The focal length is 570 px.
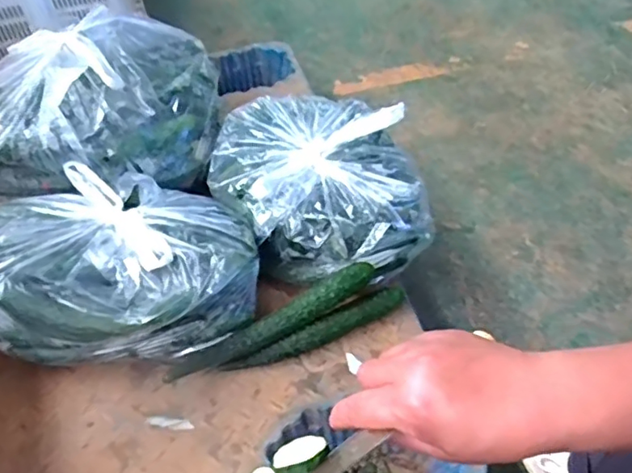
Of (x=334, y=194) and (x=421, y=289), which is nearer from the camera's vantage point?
(x=334, y=194)

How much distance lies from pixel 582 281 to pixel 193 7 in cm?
139.0

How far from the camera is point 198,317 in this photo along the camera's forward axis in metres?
0.709

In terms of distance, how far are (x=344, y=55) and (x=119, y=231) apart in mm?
953

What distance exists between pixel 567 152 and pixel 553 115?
0.129 m

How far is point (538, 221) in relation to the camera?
1102 mm

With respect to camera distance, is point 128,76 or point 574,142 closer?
point 128,76

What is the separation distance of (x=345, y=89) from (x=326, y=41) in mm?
207

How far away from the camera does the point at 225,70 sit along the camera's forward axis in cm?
125.2

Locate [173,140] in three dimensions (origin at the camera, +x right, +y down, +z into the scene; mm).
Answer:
(-211, -142, 837)

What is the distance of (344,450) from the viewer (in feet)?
1.075

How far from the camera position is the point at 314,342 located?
0.744 metres

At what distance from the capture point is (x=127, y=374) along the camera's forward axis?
755 mm

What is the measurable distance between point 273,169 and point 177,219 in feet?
0.496

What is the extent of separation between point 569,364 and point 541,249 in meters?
0.786

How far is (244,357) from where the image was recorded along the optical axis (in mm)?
726

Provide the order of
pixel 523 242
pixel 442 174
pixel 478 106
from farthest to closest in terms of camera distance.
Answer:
pixel 478 106, pixel 442 174, pixel 523 242

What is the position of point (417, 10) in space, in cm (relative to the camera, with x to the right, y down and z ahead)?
(27.2, -60.6, 151.6)

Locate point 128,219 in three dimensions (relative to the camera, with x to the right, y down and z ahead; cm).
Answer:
(-24.5, -2.3, 73.7)

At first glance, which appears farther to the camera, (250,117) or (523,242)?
(523,242)

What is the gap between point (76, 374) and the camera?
752mm

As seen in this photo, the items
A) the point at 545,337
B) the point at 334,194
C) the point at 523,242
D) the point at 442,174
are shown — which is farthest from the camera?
the point at 442,174

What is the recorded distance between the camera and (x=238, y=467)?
2.183ft
